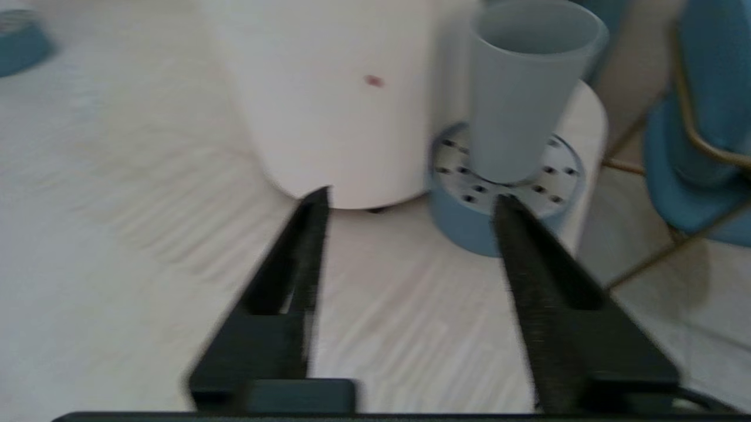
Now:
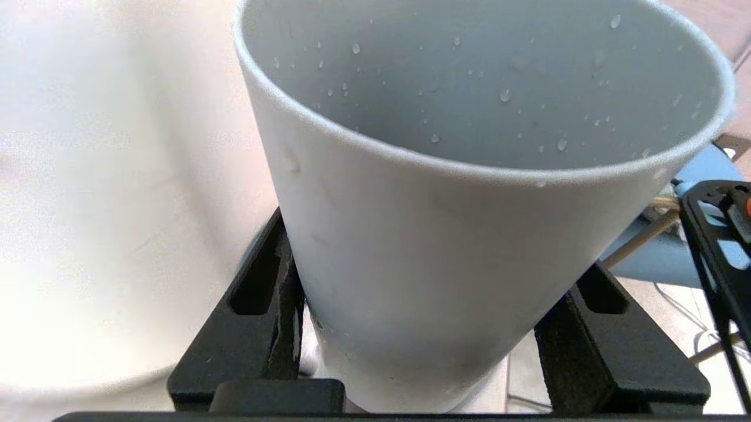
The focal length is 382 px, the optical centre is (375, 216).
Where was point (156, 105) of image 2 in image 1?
[426, 57]
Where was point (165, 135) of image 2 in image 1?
[424, 71]
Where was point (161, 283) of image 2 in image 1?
[402, 146]
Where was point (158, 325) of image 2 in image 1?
[393, 171]
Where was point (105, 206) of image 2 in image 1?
[399, 101]
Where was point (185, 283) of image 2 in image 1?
[410, 149]
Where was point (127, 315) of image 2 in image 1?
[385, 161]
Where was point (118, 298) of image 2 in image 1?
[385, 150]
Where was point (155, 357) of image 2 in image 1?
[385, 192]
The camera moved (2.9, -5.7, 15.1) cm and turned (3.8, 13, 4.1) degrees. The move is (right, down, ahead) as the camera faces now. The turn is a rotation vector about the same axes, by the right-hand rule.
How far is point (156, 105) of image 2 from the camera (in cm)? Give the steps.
Same point in image 1: (426, 57)
Lens distortion: small
Without the rotation = (426, 57) rotated by (-3.8, -13, -4.1) degrees = (328, 86)
Parallax in x = 328 - 156 = 172 px
Pixels from centre = 328 - 375 = -47 px
Depth = (focal length * move right - pixels from centre * move ahead) / parallax = (382 * 2.9 - (-47) * 15.1) / 172 = (1107.8 - (-709.7)) / 172 = 1817.5 / 172 = 10.6 cm
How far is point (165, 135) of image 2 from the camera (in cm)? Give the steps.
Same point in image 1: (424, 71)
Lens distortion: small
Without the rotation = (424, 71) rotated by (-3.8, -13, -4.1) degrees = (327, 99)
Parallax in x = 327 - 165 = 162 px
Pixels from centre = 327 - 375 = -48 px
Depth = (focal length * move right - pixels from centre * move ahead) / parallax = (382 * 2.9 - (-48) * 15.1) / 162 = (1107.8 - (-724.8)) / 162 = 1832.6 / 162 = 11.3 cm
